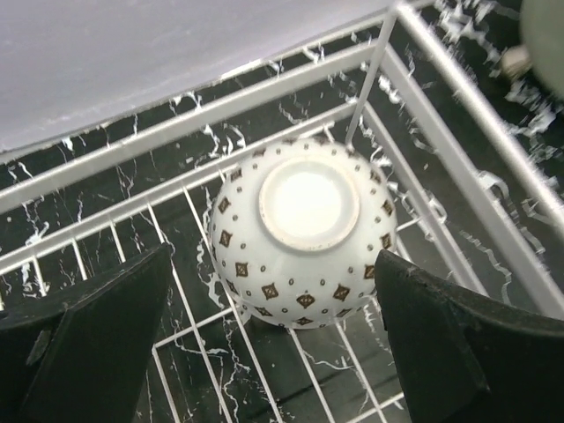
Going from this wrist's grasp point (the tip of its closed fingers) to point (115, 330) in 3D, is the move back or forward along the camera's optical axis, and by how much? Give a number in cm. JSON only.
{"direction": "back", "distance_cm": 4.9}

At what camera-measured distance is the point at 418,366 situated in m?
0.103

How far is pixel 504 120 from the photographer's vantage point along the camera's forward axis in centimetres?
28.9

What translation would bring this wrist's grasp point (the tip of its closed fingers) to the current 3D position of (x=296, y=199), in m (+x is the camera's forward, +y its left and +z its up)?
(0.015, -0.012, 0.026)

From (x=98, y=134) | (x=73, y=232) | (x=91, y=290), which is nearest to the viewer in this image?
(x=91, y=290)

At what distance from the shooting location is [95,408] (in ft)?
0.293

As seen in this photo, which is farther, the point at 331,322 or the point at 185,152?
the point at 185,152

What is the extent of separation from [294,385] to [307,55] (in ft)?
0.899

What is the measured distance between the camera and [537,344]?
56mm

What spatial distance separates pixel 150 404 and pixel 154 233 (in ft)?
0.397

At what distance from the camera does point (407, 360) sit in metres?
0.111

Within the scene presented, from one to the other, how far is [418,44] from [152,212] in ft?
0.915

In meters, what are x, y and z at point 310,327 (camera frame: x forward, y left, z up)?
(0.196, -0.020, -0.064)

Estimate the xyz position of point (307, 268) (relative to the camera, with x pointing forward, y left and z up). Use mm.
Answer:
(164, -15, -26)

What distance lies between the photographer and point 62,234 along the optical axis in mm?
213

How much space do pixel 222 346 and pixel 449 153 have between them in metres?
0.189

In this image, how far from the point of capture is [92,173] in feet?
0.580

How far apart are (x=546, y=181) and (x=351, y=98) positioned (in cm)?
17.1

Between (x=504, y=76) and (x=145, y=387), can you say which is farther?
(x=504, y=76)

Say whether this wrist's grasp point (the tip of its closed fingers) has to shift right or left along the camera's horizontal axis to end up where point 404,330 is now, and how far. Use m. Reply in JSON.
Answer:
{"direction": "right", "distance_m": 0.045}

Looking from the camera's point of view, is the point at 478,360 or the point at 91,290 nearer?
the point at 478,360

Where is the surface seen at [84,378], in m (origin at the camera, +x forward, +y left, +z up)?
(0.084, 0.047, -0.040)

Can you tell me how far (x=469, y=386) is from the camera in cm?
7.5

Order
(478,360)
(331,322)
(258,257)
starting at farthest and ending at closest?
(331,322) → (258,257) → (478,360)

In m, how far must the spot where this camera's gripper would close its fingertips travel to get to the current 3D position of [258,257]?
0.020

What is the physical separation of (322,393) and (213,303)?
0.097 metres

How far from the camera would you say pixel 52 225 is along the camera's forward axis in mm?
273
